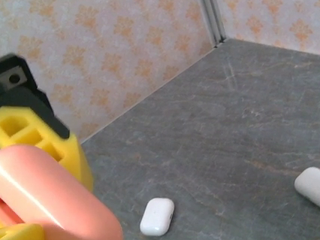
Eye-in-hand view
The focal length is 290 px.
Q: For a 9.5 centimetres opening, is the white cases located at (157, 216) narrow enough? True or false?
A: true
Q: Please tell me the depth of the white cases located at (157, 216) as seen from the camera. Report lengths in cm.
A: 43.1 centimetres
